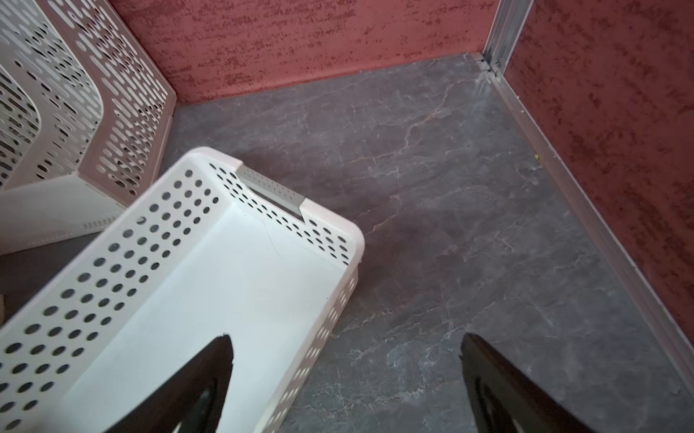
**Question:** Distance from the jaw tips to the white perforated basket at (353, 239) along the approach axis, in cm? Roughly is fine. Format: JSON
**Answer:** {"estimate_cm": 9}

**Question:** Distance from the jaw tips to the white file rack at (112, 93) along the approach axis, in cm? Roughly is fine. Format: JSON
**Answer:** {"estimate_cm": 28}

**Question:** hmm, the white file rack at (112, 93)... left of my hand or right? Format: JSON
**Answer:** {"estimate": "left"}

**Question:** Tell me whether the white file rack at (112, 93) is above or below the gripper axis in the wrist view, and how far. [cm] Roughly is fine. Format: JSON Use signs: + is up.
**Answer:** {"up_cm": 8}

